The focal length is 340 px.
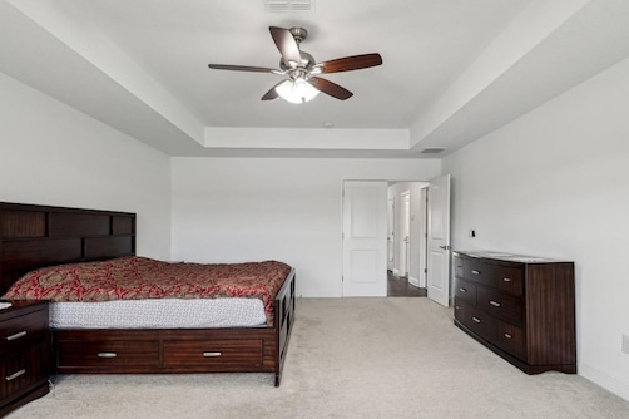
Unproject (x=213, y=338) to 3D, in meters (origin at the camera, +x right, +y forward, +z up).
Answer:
(-0.77, 2.52, -0.99)

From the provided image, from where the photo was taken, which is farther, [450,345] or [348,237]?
[348,237]

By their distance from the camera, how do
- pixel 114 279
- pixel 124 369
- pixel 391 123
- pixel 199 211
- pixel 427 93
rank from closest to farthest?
pixel 124 369 < pixel 114 279 < pixel 427 93 < pixel 391 123 < pixel 199 211

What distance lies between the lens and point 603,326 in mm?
2435

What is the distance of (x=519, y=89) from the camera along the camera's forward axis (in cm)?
283

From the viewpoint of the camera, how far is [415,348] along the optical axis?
3202 mm

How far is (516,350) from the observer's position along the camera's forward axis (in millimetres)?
2722

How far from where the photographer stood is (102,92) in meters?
2.96

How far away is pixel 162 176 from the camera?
526 cm

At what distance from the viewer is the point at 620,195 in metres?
2.36

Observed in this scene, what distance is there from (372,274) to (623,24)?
433 centimetres

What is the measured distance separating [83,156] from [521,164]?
4527 mm

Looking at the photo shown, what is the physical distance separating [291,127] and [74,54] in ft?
9.32

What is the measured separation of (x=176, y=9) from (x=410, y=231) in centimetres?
640

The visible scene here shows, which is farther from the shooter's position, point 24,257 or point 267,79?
point 267,79

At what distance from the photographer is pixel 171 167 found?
555 cm

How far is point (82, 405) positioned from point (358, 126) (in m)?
4.21

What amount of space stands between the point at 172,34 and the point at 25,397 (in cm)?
269

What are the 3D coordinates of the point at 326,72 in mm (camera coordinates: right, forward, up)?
(85, 2411, 945)

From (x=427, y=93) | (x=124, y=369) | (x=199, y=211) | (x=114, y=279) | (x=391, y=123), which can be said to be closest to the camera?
(x=124, y=369)

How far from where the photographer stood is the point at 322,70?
7.88 ft

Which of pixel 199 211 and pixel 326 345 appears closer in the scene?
pixel 326 345

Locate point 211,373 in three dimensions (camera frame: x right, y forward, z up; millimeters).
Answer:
(-813, 2581, -1296)
